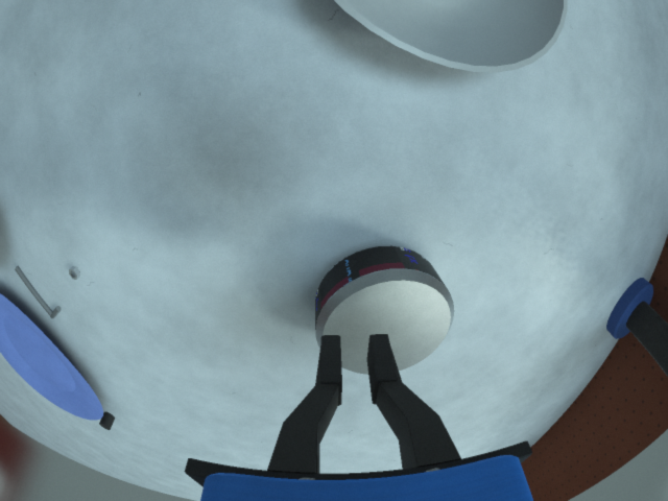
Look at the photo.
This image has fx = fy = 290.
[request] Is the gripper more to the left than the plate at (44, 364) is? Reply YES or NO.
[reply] NO
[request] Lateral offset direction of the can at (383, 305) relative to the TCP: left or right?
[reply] right
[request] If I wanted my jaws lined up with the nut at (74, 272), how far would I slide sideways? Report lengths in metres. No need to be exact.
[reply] left: 0.21
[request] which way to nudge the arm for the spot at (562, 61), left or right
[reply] right
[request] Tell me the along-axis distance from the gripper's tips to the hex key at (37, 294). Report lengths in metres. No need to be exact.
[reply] 0.04
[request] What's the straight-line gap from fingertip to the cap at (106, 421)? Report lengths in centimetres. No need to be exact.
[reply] 41
